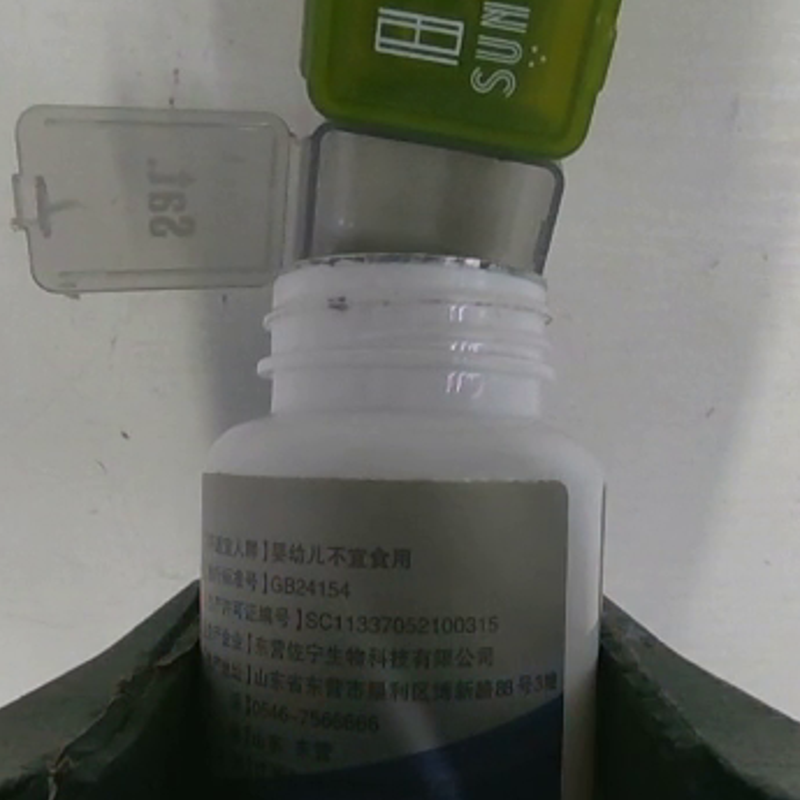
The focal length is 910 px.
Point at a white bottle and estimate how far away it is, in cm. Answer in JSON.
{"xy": [402, 527], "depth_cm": 9.4}
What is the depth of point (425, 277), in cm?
9.9
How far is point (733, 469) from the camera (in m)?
0.187
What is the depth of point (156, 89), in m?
0.154
